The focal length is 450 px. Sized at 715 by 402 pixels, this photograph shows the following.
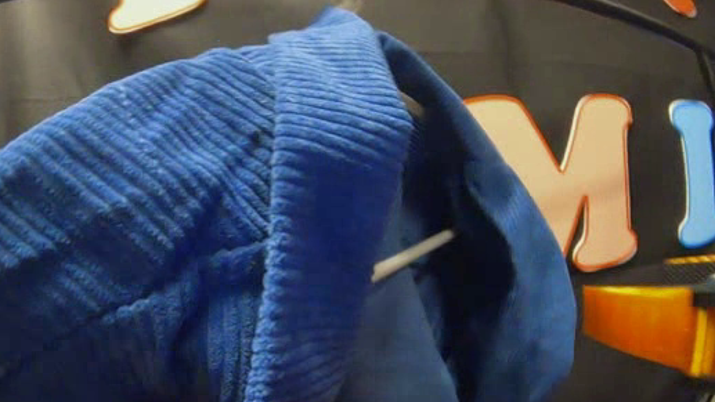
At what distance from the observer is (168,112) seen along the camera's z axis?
0.279ft

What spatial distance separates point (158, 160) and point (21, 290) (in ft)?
0.131

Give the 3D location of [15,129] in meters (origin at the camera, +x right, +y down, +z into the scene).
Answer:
(-0.502, -0.140, 0.514)

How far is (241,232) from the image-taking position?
86 mm

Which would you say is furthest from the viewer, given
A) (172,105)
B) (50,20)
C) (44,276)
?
(50,20)

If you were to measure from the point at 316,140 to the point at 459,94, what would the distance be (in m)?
0.544

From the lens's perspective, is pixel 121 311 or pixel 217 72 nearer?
pixel 121 311

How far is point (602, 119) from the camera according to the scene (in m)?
0.612

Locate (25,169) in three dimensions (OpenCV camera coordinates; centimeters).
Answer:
(-6.0, -0.8, 6.5)

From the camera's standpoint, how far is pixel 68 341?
69 millimetres

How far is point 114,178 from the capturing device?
7.4 centimetres

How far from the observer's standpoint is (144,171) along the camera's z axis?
0.254 ft

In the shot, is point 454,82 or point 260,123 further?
point 454,82

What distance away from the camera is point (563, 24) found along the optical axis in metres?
0.635

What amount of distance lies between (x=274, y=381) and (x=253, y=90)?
0.070m

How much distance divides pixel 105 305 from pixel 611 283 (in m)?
0.726

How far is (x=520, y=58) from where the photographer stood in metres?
0.608
